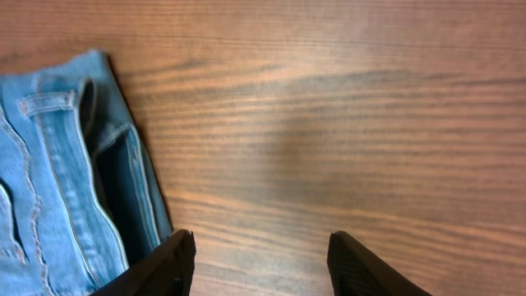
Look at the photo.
Q: Given the gripper's current pointing direction, how far ahead of the fingertips is the jeans at 85,223?
1: 11.1 centimetres 2: 6.9 centimetres 3: 17.8 centimetres 4: 4.3 centimetres
A: 1
Q: Up-down offset from the TCP line to the pocket at 15,249, per the wrist camera?
1: down: 14.7 centimetres 2: up: 14.7 centimetres
A: 1
Q: From where this photo was taken, how far away is the pocket at 15,249?
1: 79.9 centimetres 2: 47.7 centimetres 3: 28.4 centimetres 4: 17.0 centimetres
A: 3
Q: If you want to line up with the jeans at 85,223, is it a left or a right move?
1: left 2: right
A: 1
